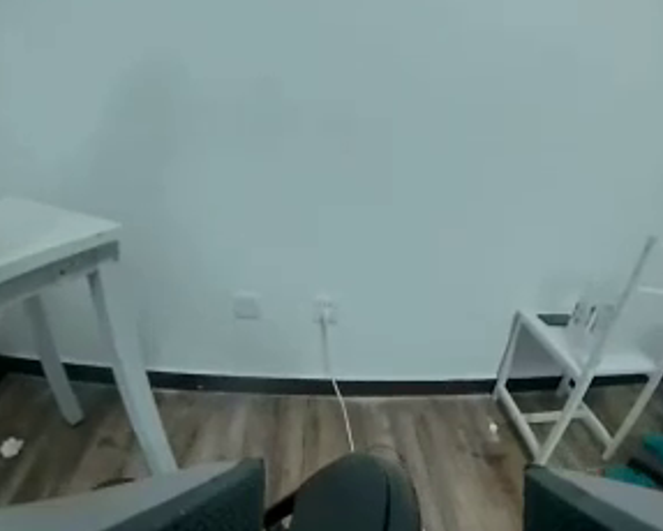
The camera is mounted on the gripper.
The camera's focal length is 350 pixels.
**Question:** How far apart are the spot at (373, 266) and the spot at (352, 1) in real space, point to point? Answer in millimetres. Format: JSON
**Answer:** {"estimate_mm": 764}

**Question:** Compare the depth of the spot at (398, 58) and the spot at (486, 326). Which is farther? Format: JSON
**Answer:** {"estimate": "spot at (486, 326)"}

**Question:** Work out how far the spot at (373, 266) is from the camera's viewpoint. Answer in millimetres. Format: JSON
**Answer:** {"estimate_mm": 1093}

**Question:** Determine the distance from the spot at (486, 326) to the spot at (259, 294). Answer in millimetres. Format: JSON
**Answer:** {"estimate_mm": 814}

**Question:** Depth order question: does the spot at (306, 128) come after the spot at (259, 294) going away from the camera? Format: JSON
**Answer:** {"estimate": false}

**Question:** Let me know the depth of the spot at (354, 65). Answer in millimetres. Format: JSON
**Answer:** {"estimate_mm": 873}

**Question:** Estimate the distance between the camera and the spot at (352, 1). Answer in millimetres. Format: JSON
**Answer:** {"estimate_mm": 810}

